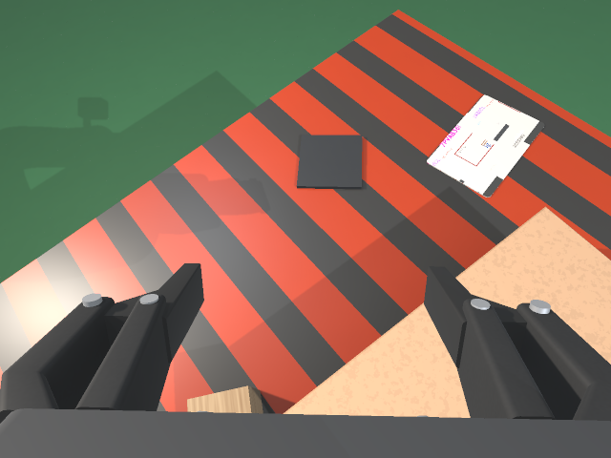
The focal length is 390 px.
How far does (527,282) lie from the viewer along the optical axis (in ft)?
0.67

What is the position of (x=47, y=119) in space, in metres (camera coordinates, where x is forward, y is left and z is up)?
(1.375, 0.906, 0.383)

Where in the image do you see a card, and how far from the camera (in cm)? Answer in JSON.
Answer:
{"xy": [485, 145], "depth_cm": 30.5}

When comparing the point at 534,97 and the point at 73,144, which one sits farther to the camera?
the point at 73,144

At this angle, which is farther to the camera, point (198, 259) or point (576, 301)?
point (198, 259)

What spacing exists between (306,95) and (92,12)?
173.8 centimetres

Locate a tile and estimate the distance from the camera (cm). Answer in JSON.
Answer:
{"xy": [330, 161], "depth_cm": 30.8}

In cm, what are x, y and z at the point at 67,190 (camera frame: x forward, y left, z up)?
(123.1, 74.8, 12.1)

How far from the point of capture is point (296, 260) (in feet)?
0.91

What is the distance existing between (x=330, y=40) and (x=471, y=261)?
4.450 ft

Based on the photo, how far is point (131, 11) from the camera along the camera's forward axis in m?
1.60

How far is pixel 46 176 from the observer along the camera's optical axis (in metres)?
1.26

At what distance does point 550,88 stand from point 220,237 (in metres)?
1.34

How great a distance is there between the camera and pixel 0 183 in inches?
49.89

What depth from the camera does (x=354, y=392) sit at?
18.9 centimetres

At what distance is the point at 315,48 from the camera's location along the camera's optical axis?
1413mm

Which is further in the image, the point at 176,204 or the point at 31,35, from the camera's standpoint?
the point at 31,35

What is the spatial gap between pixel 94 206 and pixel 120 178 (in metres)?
0.12

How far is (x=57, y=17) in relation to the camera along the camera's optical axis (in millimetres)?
1630
